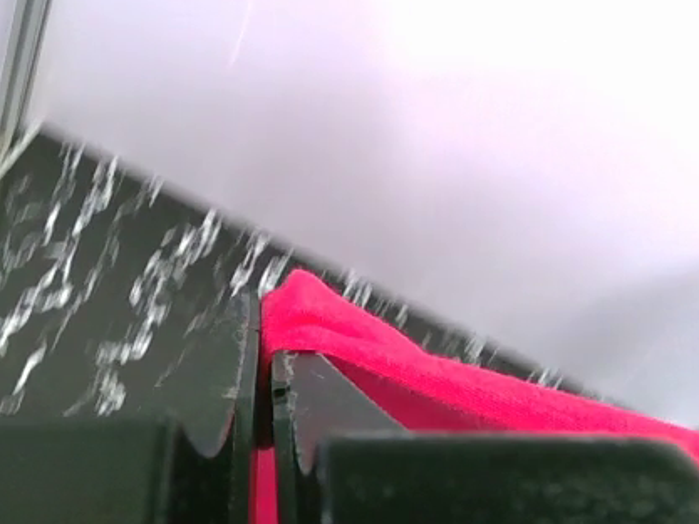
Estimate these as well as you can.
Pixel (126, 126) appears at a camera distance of 84.7 centimeters.
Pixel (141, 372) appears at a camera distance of 72.4 centimeters.
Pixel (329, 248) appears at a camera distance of 96.6 centimeters.
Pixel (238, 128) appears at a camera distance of 83.0 centimeters.
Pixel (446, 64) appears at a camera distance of 74.0 centimeters.
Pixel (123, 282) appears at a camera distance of 78.1 centimeters.
